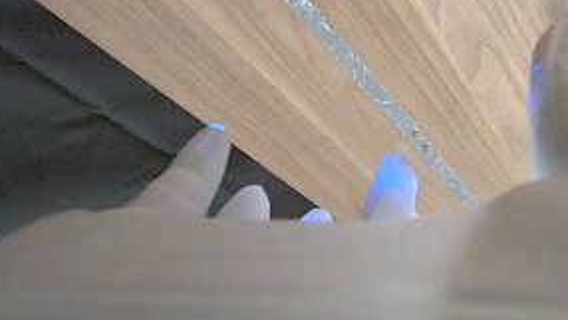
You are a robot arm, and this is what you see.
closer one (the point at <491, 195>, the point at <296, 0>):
the point at <296, 0>
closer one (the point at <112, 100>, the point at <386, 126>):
the point at <386, 126>
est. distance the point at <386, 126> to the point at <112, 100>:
280 millimetres
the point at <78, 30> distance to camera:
443 millimetres
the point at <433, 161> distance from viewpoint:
431 millimetres
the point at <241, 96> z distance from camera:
445 millimetres
